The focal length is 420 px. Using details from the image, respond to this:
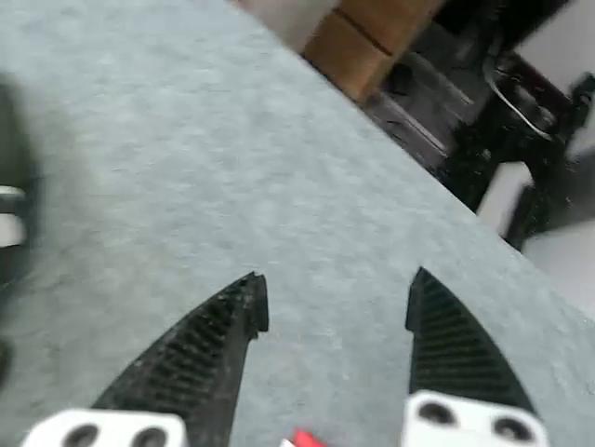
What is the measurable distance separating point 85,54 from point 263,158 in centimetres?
14.1

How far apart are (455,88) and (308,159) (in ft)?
3.879

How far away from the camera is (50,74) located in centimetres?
28.3

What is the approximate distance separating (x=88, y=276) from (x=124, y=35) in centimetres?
17.3

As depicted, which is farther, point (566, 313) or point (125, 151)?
point (566, 313)

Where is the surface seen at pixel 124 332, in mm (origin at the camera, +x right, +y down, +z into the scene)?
(-101, 69, 255)

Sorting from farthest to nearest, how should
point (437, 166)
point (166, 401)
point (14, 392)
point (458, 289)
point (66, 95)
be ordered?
1. point (437, 166)
2. point (458, 289)
3. point (66, 95)
4. point (14, 392)
5. point (166, 401)

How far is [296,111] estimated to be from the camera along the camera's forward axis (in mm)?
332

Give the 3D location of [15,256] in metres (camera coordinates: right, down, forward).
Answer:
(-0.162, 0.022, 0.248)

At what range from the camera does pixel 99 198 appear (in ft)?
0.888

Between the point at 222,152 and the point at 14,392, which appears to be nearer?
the point at 14,392

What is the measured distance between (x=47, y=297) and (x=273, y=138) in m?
0.182

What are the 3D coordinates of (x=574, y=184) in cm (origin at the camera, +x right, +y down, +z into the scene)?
(67.8, -8.1, 101.9)

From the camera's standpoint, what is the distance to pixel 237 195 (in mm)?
299

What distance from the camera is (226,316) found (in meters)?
0.111

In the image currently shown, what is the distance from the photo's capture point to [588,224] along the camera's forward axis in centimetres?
89.8

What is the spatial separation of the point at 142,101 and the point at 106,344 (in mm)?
162

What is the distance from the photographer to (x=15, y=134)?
26.5cm

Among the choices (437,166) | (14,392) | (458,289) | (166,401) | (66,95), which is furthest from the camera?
(437,166)

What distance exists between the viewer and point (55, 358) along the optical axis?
0.790ft

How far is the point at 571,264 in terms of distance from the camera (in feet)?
2.860

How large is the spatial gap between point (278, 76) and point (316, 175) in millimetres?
86

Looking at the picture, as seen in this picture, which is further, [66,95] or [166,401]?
[66,95]
